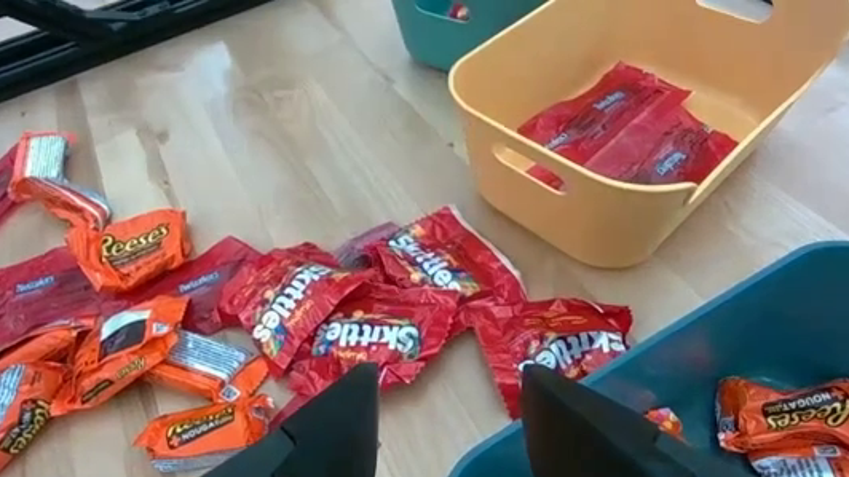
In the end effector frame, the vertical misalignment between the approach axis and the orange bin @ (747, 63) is 7.6 centimeters up.
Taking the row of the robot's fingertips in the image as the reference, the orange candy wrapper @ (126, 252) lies above it.
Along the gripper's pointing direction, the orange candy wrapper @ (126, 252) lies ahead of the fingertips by 21.4 centimeters.
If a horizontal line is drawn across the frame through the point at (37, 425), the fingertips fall above it.
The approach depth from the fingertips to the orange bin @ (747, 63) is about 26.5 centimeters.
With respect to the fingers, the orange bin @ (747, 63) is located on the right.
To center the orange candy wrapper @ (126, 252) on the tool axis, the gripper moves 18.5 centimeters left and 3.6 centimeters down.
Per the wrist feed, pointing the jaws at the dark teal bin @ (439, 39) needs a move up.
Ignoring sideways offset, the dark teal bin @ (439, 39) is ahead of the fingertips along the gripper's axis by 33.0 centimeters.
